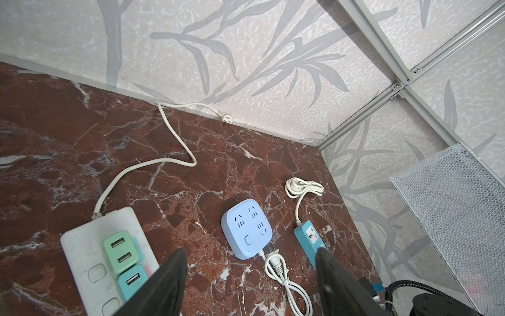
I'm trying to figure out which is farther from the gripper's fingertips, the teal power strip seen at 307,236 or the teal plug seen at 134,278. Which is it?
The teal power strip

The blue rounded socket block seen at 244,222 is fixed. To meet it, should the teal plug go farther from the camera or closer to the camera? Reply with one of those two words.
Farther

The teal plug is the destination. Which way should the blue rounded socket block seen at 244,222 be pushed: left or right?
Left

